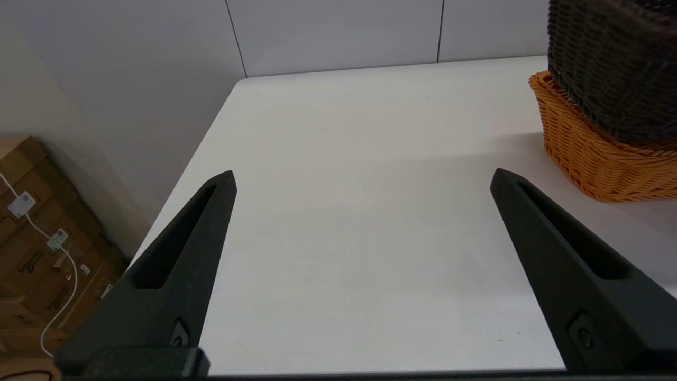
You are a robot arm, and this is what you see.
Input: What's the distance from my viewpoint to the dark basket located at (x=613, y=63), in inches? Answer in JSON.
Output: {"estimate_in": 11.5}
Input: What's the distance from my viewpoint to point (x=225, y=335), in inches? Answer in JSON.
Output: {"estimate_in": 11.5}
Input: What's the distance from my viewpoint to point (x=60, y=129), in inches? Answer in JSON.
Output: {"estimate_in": 28.9}
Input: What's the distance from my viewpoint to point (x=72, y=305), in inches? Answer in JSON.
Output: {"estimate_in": 25.9}
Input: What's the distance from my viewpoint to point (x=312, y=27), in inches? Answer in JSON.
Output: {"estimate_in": 25.7}
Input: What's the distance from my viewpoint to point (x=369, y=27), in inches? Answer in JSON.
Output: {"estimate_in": 25.8}
